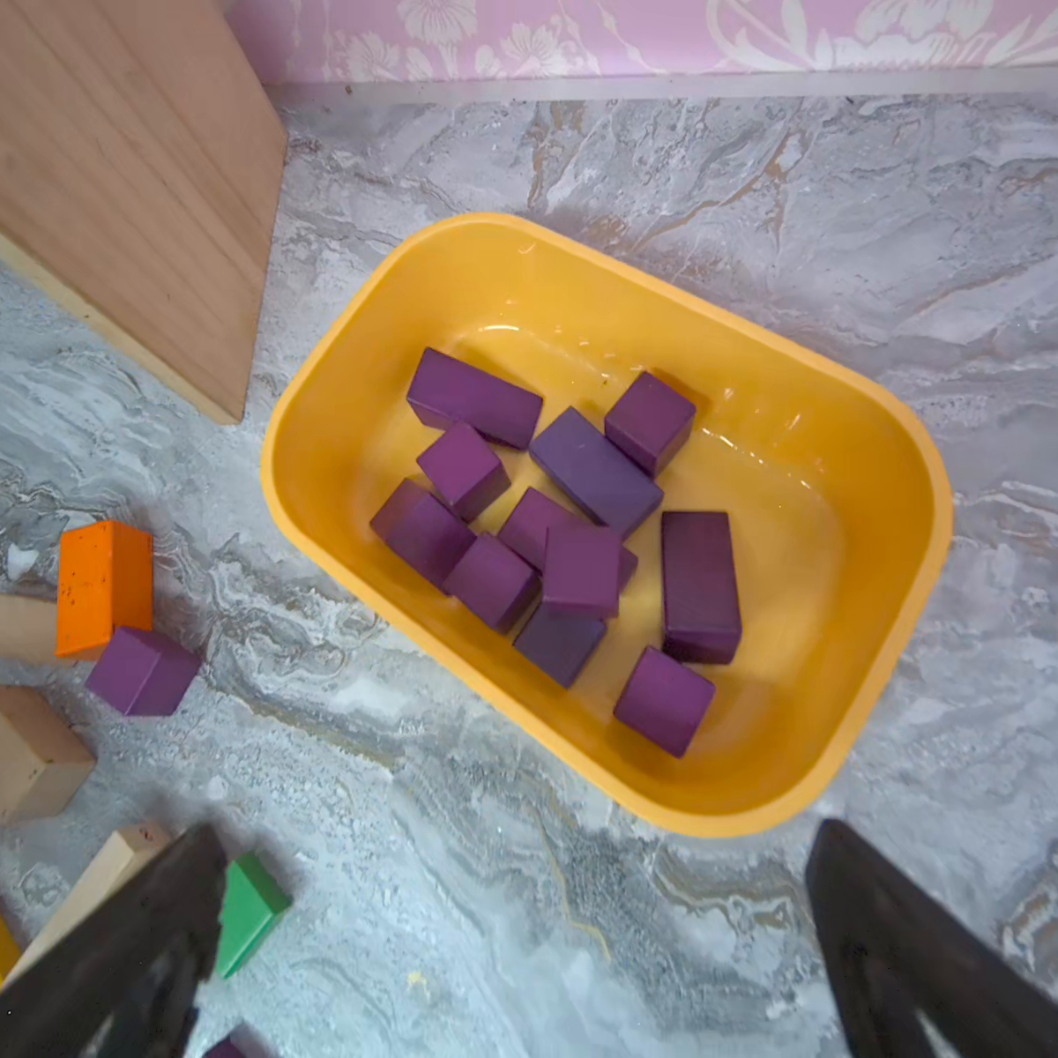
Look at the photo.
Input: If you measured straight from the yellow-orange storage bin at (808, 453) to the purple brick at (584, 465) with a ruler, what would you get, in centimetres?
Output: 9.5 cm
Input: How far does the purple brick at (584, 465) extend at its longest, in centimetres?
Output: 6.1 cm
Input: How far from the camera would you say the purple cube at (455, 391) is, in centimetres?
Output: 29.4 cm
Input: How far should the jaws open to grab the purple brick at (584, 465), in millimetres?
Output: 31 mm
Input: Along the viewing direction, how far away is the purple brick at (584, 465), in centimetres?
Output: 27.5 cm
